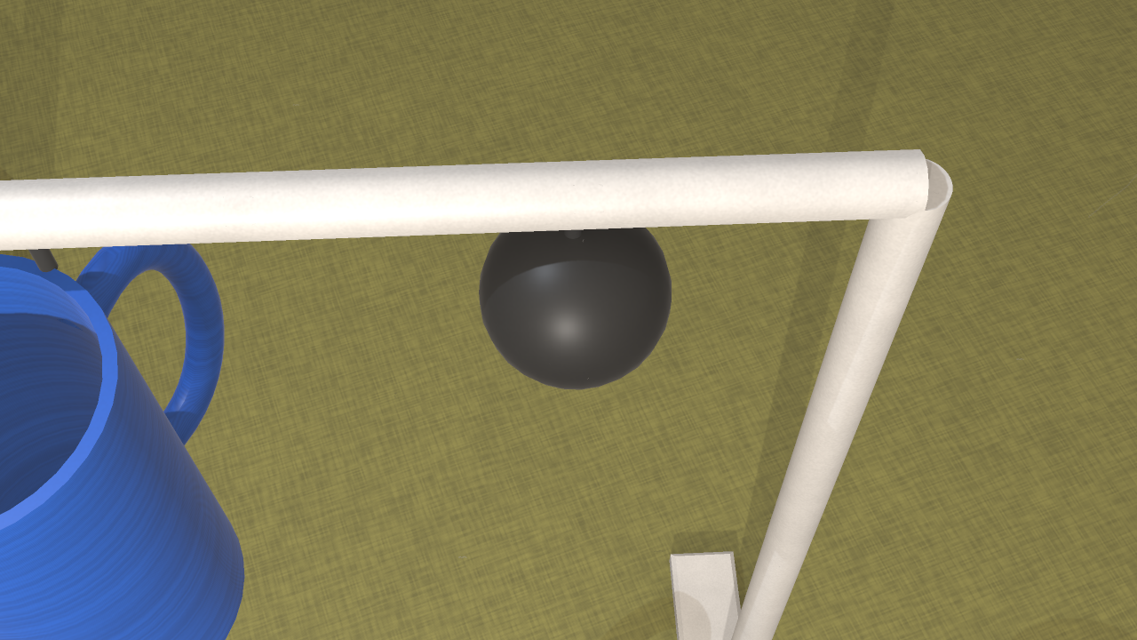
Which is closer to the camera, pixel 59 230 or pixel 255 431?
pixel 59 230

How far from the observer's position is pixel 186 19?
0.83 m

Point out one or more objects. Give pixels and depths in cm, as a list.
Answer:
- ball [576,303]: 26.9 cm

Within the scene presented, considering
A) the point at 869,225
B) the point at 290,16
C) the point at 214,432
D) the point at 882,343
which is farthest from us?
the point at 290,16

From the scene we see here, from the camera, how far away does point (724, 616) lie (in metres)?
0.60

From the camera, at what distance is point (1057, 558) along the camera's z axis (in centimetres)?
63.3

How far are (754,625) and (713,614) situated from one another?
0.15 m

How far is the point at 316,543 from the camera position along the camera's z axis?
0.63m

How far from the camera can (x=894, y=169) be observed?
0.26 metres

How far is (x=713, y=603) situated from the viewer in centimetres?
60.6

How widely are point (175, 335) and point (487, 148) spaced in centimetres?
20.9

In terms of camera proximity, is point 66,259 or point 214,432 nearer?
point 214,432

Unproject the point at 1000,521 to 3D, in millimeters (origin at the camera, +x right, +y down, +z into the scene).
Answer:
(213, 99, 643)

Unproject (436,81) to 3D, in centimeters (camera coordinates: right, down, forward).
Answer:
(-8.1, -14.6, 80.1)

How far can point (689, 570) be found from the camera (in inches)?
24.22

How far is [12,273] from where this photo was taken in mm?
275

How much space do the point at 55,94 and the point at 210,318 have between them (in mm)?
521

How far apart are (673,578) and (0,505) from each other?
345 millimetres
